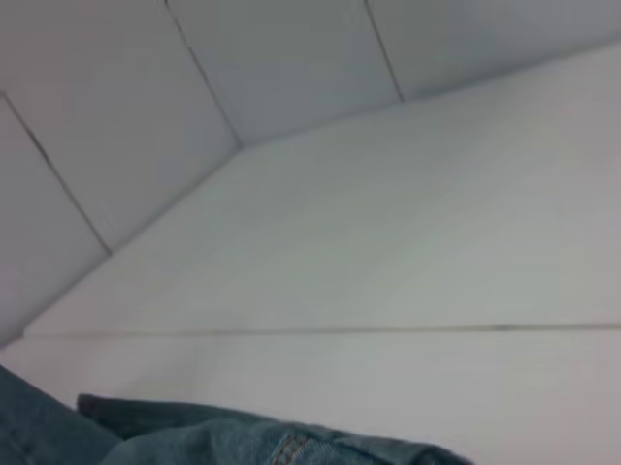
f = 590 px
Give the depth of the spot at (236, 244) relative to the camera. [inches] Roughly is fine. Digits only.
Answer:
30
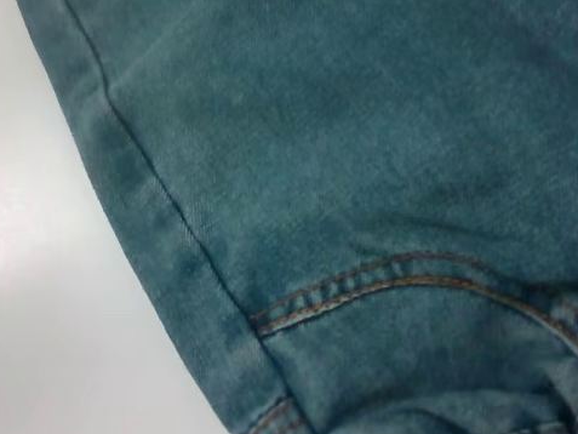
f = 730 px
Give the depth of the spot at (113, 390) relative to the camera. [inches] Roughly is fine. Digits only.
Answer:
10
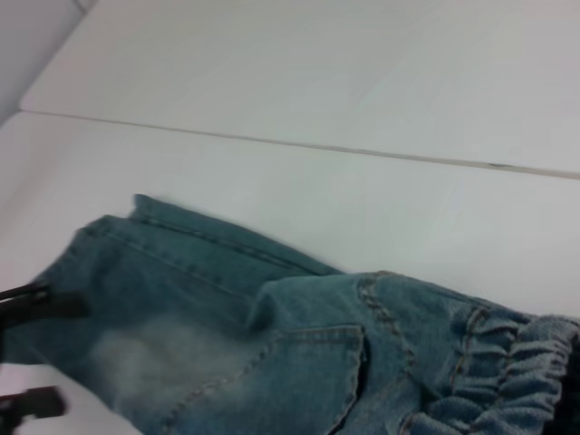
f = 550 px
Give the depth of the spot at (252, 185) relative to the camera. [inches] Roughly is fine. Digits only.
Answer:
20
